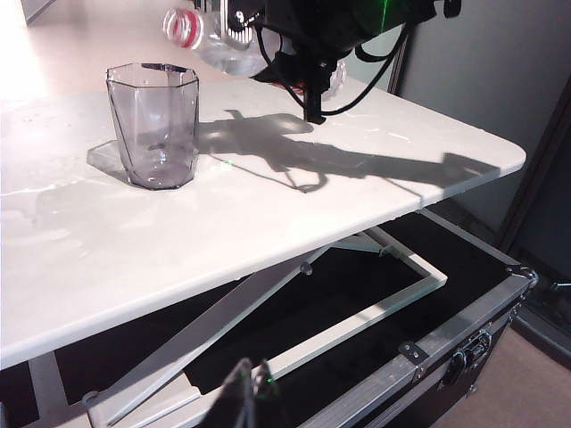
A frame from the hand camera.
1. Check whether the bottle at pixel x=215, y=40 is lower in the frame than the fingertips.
no
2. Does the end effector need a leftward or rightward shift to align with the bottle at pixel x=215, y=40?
left
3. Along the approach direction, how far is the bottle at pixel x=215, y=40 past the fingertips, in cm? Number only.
35.3
